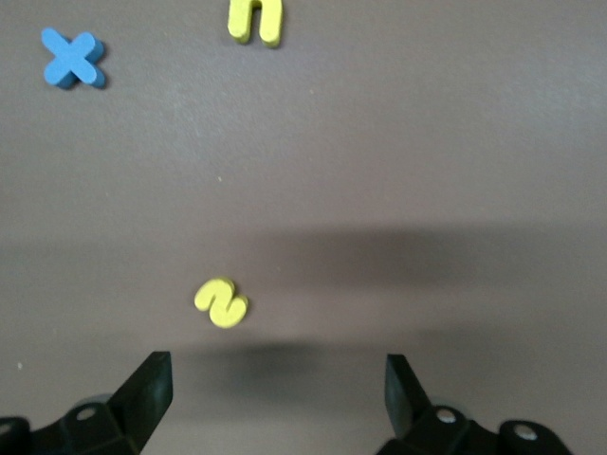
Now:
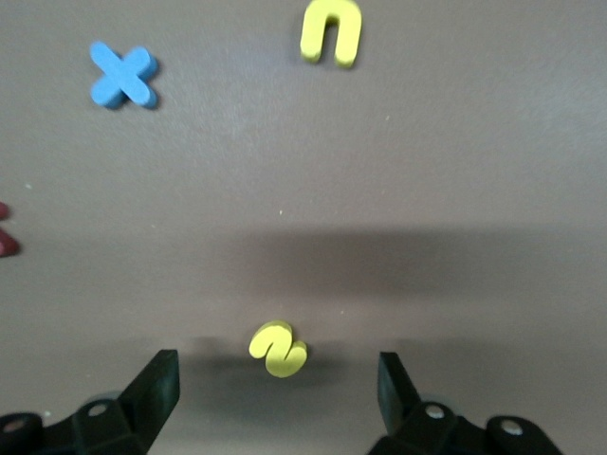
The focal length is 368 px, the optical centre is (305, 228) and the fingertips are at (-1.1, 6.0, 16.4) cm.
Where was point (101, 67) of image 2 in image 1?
[52, 51]
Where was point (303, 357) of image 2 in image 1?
[243, 309]
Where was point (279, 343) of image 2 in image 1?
[221, 296]
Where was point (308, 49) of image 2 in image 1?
[235, 30]
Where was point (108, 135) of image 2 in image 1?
[63, 112]
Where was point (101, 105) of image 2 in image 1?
[55, 85]
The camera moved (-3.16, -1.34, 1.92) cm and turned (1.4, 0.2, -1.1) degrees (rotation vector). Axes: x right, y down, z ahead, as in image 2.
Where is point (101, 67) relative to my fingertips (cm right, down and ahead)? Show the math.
Match in image 1: (52, 51)
Lens distortion: small
Corrected for the turn = (52, 51) rotated by (-1.4, -0.2, 1.1) degrees = (56, 57)
Parallax in x = 56 − 101 = -45 px
Pixels from centre = 56 − 305 = -249 px
Depth = (focal length × move right − pixels from centre × move ahead) ÷ parallax = (368 × (-3.16) − (-249) × 1.92) ÷ (-45) = (-1162.88 − (-478.08)) ÷ (-45) = -684.8 ÷ (-45) = 15.2 cm
Right of the camera ≈ -8.6 cm
Down from the camera ≈ -6.7 cm
From the fingertips = (right, down, depth) − fingertips = (-8.6, -6.7, 15.2) − (-1.1, 6.0, 16.4) = (-7.5, -12.7, -1.2) cm
Is that point where the fingertips would close? no
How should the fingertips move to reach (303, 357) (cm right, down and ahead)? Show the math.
Match in image 1: (243, 309)
Lens distortion: small
Corrected for the turn = (243, 309) rotated by (-1.4, -0.2, 1.1) degrees = (240, 317)
Parallax in x = 240 − 303 = -63 px
Pixels from centre = 240 − 305 = -65 px
Depth = (focal length × move right − pixels from centre × move ahead) ÷ parallax = (368 × (-3.16) − (-65) × 1.92) ÷ (-63) = (-1162.88 − (-124.8)) ÷ (-63) = -1038.08 ÷ (-63) = 16.5 cm
Right of the camera = (x − centre x) × depth ÷ focal length = (303 − 305) × 16.5 ÷ 368 = -0.1 cm
Down from the camera = (y − centre y) × depth ÷ focal length = (357 − 228) × 16.5 ÷ 368 = 5.8 cm
From the fingertips = (right, down, depth) − fingertips = (-0.1, 5.8, 16.5) − (-1.1, 6.0, 16.4) = (1.0, -0.2, 0.1) cm
Is that point where the fingertips would close? yes
